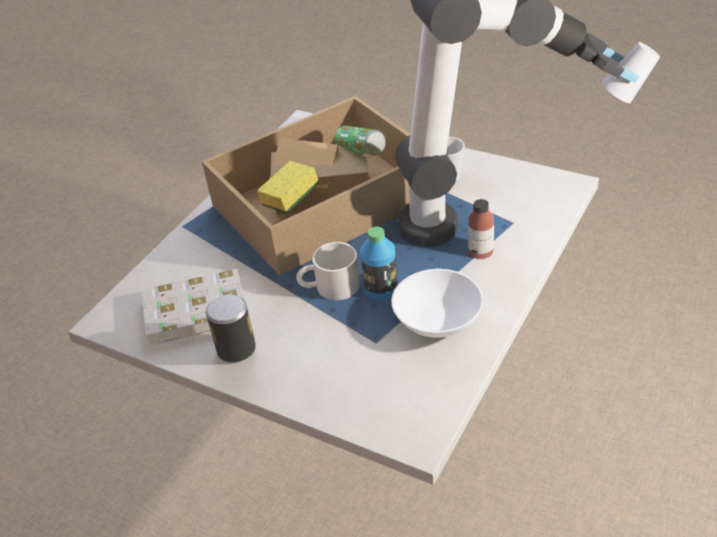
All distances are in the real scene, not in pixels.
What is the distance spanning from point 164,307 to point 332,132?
61.4 centimetres

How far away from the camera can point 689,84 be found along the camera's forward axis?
3.85m

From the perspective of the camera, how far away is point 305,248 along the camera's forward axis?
1806mm

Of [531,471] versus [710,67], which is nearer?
[531,471]

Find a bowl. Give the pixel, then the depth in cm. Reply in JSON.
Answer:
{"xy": [437, 302], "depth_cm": 170.2}

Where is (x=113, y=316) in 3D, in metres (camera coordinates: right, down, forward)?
(-0.482, 0.094, 1.759)

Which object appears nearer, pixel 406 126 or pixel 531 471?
pixel 531 471

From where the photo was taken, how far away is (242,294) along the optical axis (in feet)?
5.69

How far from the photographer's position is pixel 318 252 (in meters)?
1.74

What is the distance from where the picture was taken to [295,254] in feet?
5.91

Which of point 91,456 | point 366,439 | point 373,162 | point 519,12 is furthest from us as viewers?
point 91,456

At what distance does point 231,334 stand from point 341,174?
18.81 inches

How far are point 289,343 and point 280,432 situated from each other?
1.03m

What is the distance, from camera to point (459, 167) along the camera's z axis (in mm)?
1972

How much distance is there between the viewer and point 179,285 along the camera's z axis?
177.0 cm

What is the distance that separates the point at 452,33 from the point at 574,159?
6.858 feet

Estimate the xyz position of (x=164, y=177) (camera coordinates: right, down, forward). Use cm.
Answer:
(-79.3, -37.2, 365.5)

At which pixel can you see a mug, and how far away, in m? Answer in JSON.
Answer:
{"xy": [333, 280], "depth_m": 1.703}

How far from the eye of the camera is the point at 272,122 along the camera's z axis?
390.1cm
